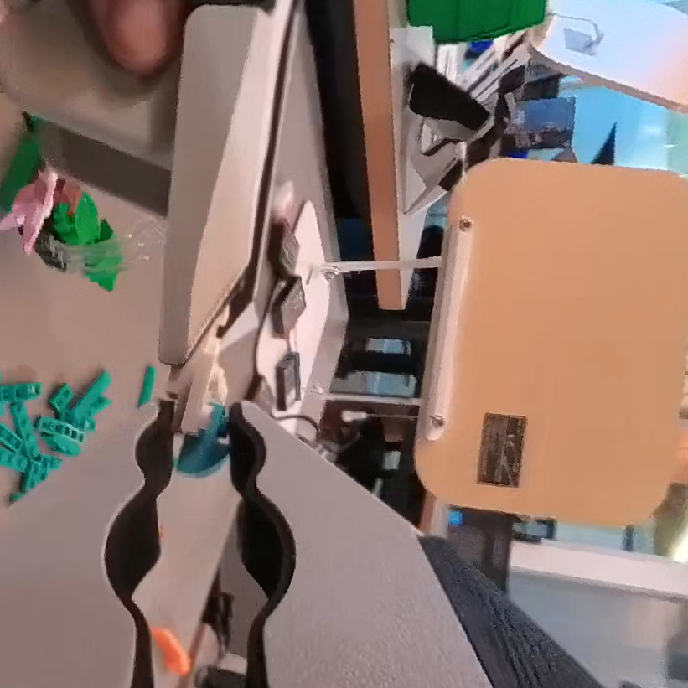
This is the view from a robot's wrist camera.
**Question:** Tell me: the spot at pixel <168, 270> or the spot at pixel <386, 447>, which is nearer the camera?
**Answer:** spot at pixel <168, 270>

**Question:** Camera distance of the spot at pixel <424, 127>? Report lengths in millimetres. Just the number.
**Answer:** 963

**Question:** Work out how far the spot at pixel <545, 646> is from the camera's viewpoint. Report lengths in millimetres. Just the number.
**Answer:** 80

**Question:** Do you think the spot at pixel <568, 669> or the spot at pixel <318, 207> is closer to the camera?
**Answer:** spot at pixel <568, 669>

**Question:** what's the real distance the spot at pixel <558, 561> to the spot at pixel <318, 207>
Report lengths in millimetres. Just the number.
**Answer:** 3775

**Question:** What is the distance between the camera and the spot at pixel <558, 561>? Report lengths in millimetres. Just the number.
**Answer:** 4080

